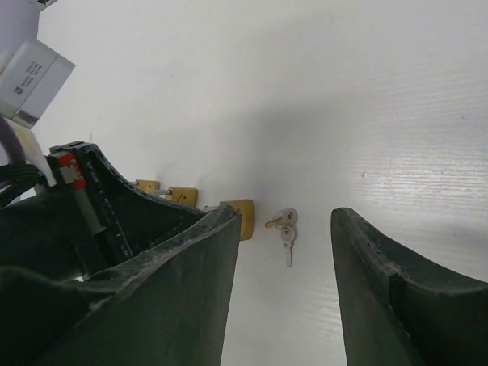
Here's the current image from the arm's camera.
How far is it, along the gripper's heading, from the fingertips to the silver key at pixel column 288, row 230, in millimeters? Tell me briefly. Approximately 69 millimetres.
